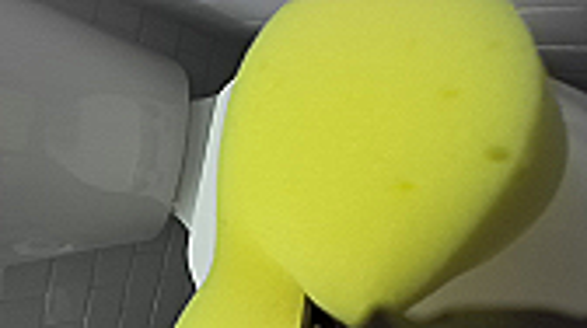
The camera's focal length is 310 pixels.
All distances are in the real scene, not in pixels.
Between the spot at [96, 207] and the spot at [176, 88], how far is it?

22.4 cm

Find the real distance, not the image one, between the spot at [29, 71] and the spot at [106, 162].

14.3 cm

what is distance of the spot at [29, 71] to the camera

36.8 cm

What depth would a depth sensor at the camera report for the spot at [96, 305]?

72.5 cm

Estimate the distance from the camera to the spot at [96, 207].

46.1 cm

Say how far the spot at [151, 92] is from the spot at [158, 165].

11.8 cm

